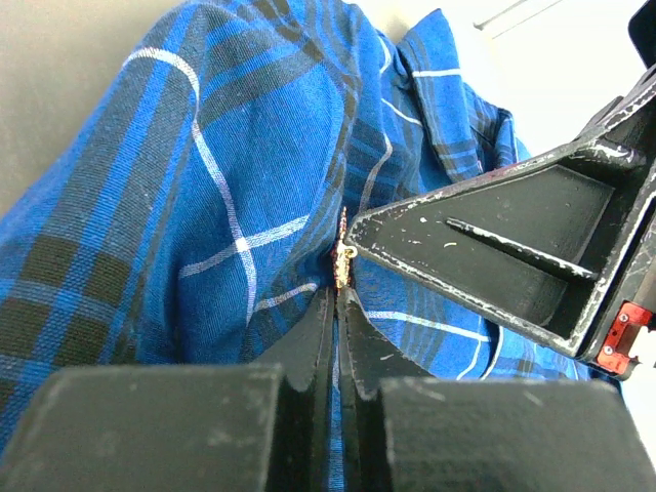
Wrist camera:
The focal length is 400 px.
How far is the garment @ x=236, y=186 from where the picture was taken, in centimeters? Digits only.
10.1
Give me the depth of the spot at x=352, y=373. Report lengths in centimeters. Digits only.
7.3
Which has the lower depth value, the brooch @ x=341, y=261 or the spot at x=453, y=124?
brooch @ x=341, y=261
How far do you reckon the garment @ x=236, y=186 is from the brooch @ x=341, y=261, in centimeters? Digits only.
4.9
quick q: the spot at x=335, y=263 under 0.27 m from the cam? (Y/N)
Y
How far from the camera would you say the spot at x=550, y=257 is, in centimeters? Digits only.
12.0
